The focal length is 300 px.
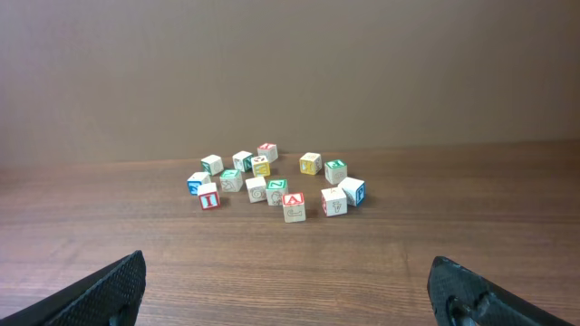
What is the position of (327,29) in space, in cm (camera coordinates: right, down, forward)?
(7.3, -23.9, 52.6)

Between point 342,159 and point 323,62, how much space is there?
0.628ft

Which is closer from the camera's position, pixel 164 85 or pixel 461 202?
pixel 461 202

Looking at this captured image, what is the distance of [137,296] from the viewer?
9.1 centimetres

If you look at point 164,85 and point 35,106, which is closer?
point 164,85

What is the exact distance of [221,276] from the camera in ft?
1.128

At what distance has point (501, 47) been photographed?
19.78 inches

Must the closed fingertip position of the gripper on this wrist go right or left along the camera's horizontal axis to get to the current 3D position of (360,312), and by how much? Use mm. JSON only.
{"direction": "right", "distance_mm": 71}

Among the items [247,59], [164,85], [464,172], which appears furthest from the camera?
[164,85]

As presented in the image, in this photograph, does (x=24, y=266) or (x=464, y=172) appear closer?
(x=24, y=266)

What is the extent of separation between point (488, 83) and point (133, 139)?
0.748 metres

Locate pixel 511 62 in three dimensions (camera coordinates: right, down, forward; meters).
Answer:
(0.394, -0.176, 0.511)

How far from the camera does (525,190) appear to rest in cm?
42.5

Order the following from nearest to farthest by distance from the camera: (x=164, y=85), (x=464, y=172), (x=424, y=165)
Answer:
(x=464, y=172) < (x=424, y=165) < (x=164, y=85)

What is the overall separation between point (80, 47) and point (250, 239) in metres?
0.549

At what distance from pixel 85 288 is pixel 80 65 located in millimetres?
716

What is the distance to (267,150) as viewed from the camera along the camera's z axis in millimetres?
598

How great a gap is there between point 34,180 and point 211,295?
2.044 feet

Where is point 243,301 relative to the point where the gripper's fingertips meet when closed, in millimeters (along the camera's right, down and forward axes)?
(-46, 112, 215)

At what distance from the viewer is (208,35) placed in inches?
21.97

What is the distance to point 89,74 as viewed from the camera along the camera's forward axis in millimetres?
626

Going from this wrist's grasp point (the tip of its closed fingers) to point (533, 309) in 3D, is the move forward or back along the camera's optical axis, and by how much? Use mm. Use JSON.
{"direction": "back", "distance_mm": 33}

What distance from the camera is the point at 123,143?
69.3 cm

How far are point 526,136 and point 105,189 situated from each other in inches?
32.95

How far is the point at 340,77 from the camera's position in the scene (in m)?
0.562

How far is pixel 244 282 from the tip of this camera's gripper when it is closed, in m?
0.263

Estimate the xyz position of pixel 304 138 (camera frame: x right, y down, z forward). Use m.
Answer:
(0.038, -0.052, 0.627)
